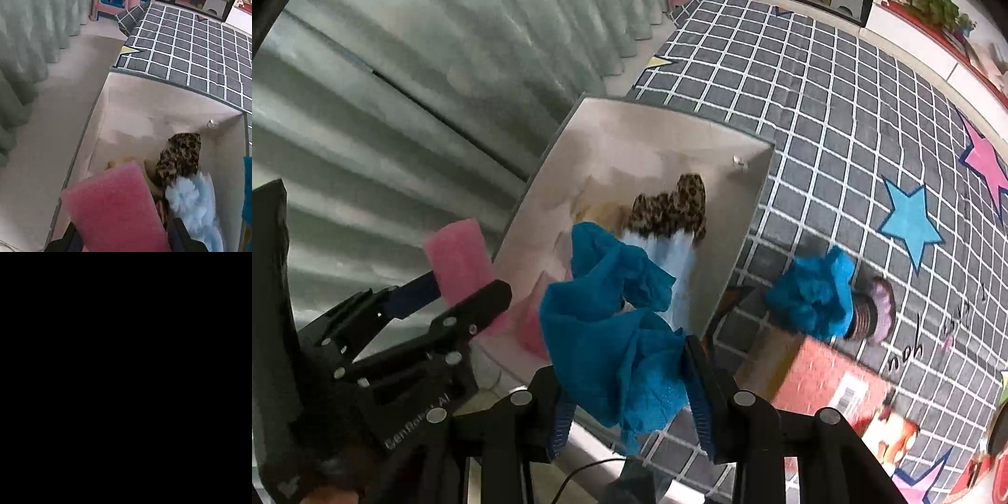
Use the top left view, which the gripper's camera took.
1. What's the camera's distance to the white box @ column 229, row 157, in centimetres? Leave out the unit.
27.2
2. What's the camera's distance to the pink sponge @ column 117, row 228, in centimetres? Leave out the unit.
9.6
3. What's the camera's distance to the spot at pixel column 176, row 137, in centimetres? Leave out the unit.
30.6
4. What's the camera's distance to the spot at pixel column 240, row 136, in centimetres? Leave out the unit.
25.6
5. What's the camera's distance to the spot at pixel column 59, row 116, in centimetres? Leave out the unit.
96.5
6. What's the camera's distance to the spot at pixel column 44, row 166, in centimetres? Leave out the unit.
84.0
